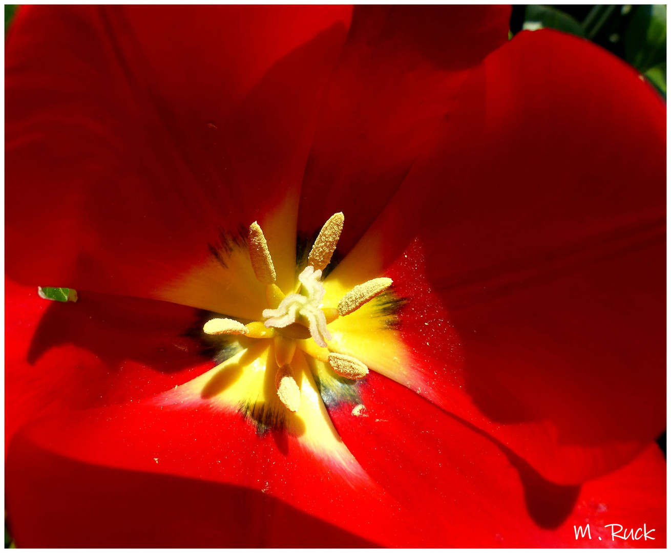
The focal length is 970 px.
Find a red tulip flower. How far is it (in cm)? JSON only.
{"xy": [348, 311], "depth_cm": 18.9}
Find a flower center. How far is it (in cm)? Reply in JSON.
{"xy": [300, 312], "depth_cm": 18.4}
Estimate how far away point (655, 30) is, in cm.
23.2
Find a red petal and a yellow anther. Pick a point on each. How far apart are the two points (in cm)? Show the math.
Red petal: pixel (540, 256), depth ≈ 18.4 cm
Yellow anther: pixel (260, 255), depth ≈ 18.4 cm
Difference in the image plane ≈ 5.3 cm
Depth difference = 18.4 - 18.4 = 0.0 cm
Straight-line distance = √(difference in the image plane² + depth difference²) = √(5.3² + 0.0²) = 5.3 cm
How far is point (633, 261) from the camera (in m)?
0.17
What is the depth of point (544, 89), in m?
0.17
